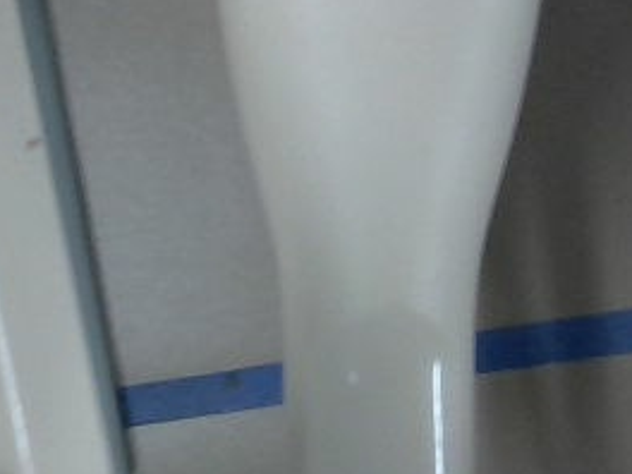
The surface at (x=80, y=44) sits 216mm from the camera.
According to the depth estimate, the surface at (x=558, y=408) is 245mm from the camera.
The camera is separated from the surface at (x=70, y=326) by 226mm.
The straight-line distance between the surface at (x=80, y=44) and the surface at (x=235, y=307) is 63mm.
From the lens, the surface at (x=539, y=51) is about 220mm away.
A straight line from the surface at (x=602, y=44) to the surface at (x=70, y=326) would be 121mm long.
